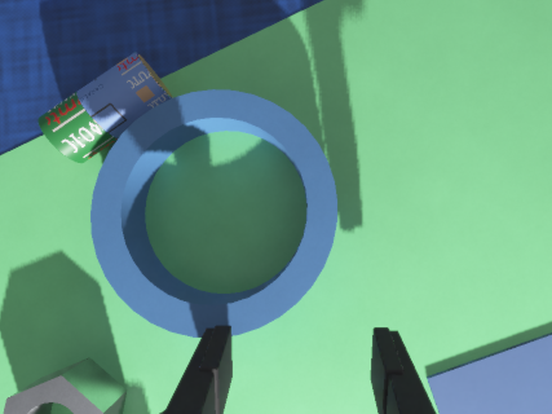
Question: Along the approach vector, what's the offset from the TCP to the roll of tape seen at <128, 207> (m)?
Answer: 0.027 metres

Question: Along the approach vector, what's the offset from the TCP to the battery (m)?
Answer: 0.034 metres

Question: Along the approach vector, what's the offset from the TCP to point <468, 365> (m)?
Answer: 0.020 metres

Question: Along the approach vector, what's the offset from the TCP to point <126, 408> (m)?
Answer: 0.015 metres

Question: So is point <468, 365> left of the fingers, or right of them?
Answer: right

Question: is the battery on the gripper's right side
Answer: no

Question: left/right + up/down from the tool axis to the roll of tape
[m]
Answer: 0.074 metres to the left, 0.048 metres up

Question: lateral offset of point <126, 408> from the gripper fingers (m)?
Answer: 0.077 metres to the left

